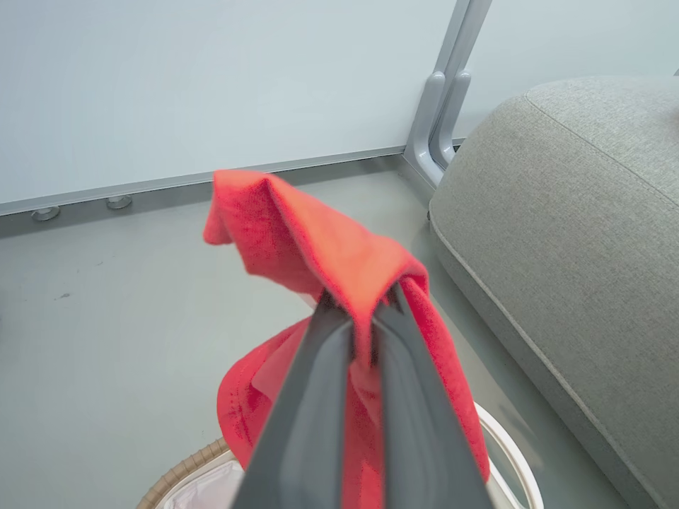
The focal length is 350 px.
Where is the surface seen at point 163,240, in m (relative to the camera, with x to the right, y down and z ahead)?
(-0.284, -0.023, 0.560)

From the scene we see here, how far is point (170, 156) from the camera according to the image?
513 millimetres

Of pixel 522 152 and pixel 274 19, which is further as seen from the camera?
pixel 274 19

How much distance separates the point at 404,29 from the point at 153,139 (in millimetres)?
412

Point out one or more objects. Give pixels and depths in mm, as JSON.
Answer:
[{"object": "held red garment", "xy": [325, 240], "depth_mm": 85}]

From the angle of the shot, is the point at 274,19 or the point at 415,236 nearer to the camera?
the point at 274,19

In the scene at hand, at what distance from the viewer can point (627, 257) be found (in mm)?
298

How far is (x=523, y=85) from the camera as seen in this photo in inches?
29.12

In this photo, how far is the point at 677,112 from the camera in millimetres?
346

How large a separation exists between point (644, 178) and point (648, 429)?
239 mm

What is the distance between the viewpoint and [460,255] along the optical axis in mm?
481

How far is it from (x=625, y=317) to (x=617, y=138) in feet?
0.577

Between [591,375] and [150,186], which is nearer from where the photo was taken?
[591,375]

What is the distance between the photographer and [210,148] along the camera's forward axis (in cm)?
53.1

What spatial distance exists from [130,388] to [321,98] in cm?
48.8

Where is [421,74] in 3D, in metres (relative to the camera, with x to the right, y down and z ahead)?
(0.147, -0.324, 0.599)

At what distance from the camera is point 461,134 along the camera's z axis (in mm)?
783

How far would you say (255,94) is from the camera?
0.498 meters
